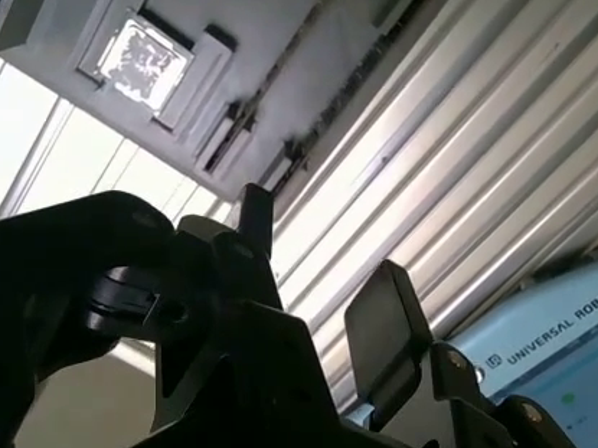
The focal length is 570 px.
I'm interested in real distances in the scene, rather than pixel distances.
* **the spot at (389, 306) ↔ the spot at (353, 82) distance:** 18.8 centimeters
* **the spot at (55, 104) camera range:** 31.4 centimeters
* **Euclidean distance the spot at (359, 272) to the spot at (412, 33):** 14.4 centimeters
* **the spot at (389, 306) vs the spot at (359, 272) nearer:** the spot at (389, 306)
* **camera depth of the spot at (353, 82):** 30.1 centimeters
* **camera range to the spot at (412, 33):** 29.2 centimeters
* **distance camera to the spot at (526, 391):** 36.3 centimeters
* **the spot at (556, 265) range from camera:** 35.6 centimeters
